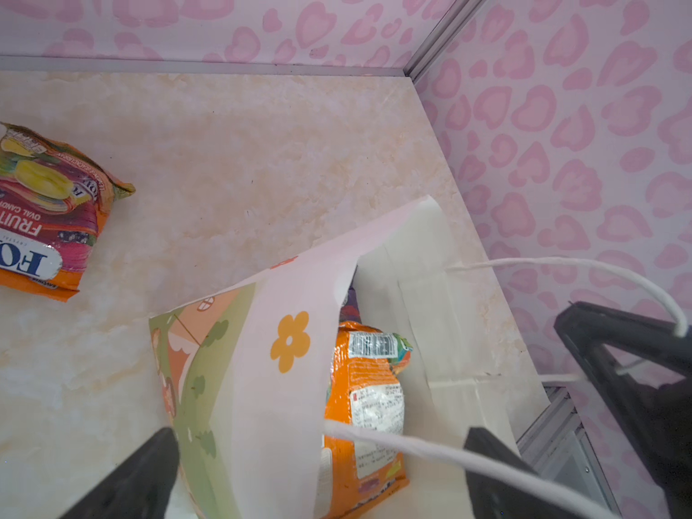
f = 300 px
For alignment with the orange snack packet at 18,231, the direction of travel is left.
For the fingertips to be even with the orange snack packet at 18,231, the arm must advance 19.4 cm.
